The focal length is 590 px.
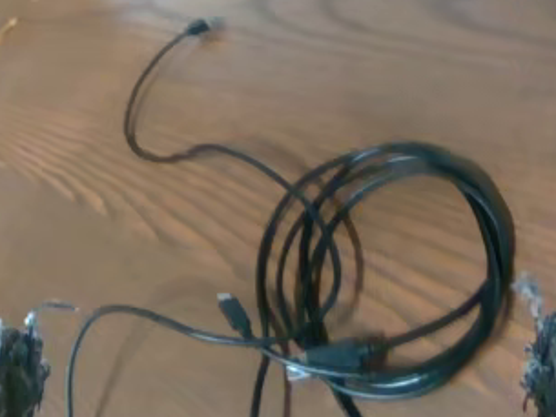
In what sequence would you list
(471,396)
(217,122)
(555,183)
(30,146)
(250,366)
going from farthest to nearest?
(30,146) > (217,122) > (250,366) > (555,183) > (471,396)

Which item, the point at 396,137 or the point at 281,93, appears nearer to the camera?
the point at 396,137

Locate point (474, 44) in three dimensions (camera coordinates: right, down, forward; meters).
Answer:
(0.133, -0.111, 0.395)

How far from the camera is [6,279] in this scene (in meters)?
0.537

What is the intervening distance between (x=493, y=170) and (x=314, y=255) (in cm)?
11.7

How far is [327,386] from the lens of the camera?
1.073ft

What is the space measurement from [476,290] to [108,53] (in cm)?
52.1

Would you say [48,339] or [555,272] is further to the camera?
[48,339]

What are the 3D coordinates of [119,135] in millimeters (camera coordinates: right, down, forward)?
(-153, -71, 565)

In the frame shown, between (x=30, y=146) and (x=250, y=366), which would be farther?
(x=30, y=146)

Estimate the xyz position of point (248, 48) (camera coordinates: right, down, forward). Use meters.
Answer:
(-0.026, -0.146, 0.529)

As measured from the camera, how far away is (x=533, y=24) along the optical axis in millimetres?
379

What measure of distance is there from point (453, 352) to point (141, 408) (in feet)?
0.661

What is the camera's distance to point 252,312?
14.90 inches

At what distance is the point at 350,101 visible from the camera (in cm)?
42.8

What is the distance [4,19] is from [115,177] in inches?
20.69

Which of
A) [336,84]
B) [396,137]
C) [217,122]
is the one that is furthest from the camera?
[217,122]

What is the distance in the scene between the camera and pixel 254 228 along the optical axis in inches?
16.28

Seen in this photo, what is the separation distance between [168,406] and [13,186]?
35.8cm

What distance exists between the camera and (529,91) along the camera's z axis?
0.355 m

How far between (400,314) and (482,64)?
17.6 cm

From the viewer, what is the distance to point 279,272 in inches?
14.95

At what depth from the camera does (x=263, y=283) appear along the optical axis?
0.383 meters
